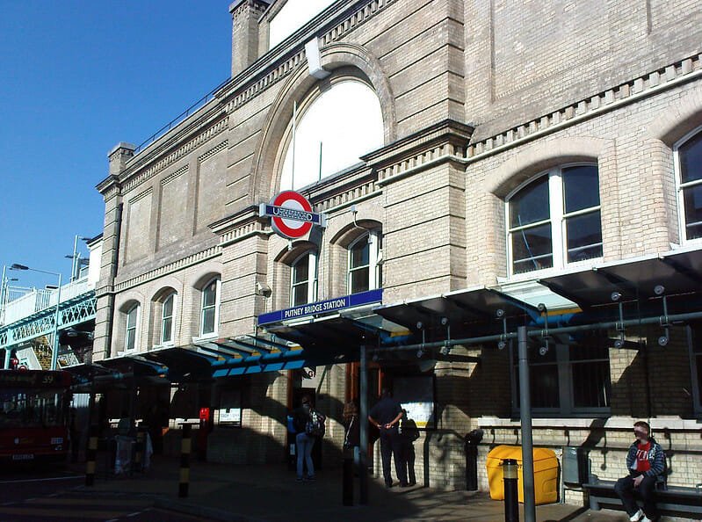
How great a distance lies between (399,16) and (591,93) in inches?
221

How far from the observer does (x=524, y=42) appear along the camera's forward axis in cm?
1396

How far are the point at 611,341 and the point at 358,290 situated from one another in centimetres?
791

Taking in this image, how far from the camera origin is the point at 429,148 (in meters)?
14.6

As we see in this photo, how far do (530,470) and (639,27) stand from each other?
758cm

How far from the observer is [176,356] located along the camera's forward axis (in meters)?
19.4

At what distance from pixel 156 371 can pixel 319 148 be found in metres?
7.98

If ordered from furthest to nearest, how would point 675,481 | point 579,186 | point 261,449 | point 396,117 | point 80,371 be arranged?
point 80,371 → point 261,449 → point 396,117 → point 579,186 → point 675,481

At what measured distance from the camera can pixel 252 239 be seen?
2016 cm

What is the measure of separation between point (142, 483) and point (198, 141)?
12.8 metres

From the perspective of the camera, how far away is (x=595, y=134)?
482 inches

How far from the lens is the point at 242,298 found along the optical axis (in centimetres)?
1998

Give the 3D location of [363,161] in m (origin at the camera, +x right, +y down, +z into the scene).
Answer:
(0.29, -2.32, 17.02)

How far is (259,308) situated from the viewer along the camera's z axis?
19.5 m

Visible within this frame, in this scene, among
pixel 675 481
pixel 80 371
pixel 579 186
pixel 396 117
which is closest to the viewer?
pixel 675 481

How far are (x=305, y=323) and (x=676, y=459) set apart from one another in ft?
22.5

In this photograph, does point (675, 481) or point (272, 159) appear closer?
point (675, 481)

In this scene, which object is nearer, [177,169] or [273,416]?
[273,416]

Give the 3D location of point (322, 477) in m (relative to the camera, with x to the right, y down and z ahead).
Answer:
(-0.62, 4.62, 15.59)

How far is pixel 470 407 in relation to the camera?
1363 centimetres

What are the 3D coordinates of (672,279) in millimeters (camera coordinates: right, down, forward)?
(3993, 224, 9078)

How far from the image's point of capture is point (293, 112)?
20.0 m

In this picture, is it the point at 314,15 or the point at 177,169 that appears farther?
the point at 177,169
